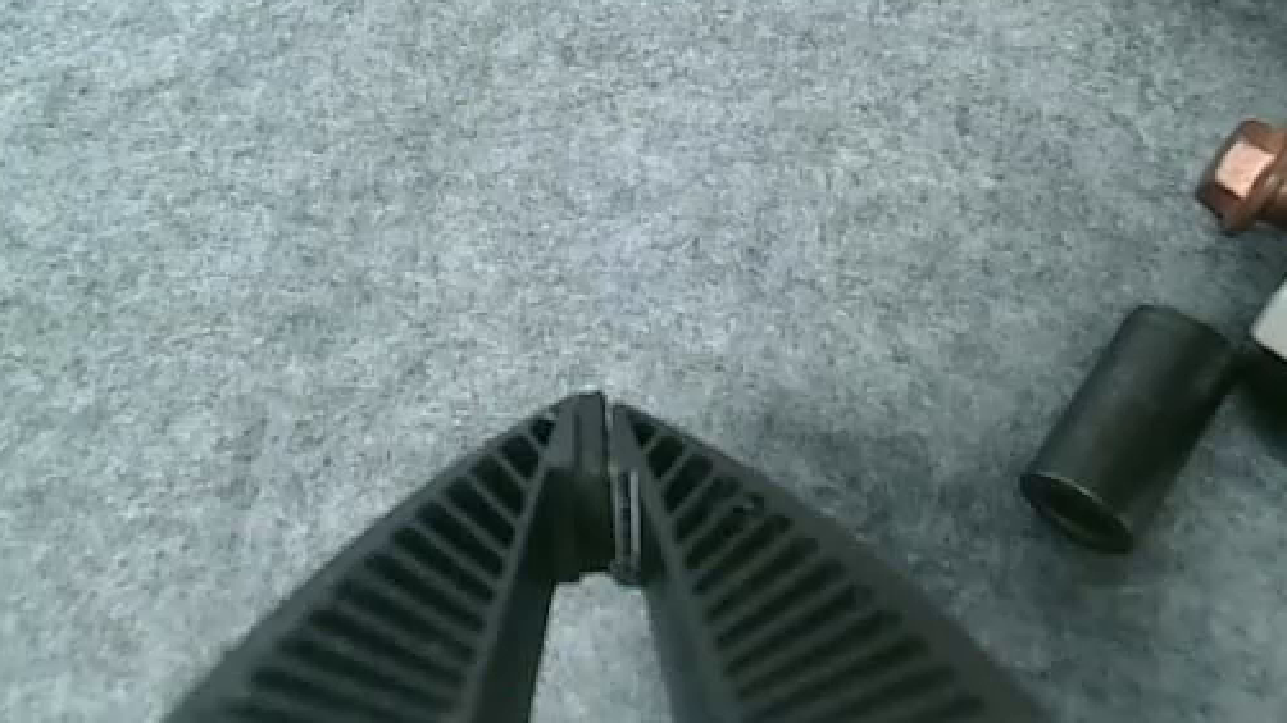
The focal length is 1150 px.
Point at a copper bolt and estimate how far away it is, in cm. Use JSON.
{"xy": [1260, 180], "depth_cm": 18.5}
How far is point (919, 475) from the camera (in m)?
0.18
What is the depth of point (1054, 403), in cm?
18.4
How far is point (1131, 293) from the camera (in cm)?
19.2
